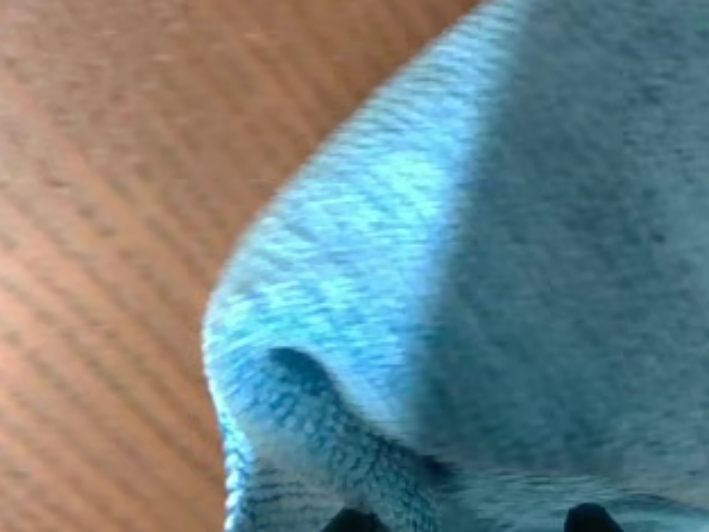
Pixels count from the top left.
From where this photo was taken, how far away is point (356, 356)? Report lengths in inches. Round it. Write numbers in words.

four inches

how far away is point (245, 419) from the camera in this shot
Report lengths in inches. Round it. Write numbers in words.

four inches

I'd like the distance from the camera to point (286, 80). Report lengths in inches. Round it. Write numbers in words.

four inches

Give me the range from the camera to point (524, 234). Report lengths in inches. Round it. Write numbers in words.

four inches

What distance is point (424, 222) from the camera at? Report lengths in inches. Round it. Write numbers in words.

four inches

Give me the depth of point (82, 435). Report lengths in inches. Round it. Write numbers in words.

four inches

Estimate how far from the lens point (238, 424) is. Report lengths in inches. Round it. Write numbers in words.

four inches

